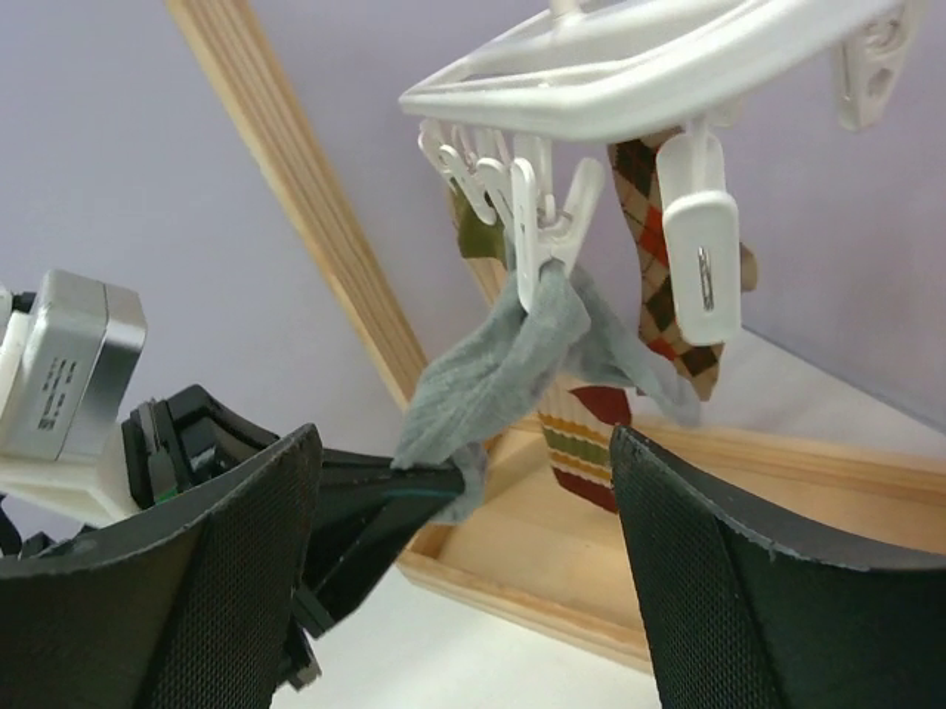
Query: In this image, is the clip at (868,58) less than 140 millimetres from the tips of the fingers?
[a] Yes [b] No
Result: b
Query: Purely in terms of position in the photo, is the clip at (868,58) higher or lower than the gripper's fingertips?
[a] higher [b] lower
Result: a
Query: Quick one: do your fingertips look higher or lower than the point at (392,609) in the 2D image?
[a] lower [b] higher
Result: b
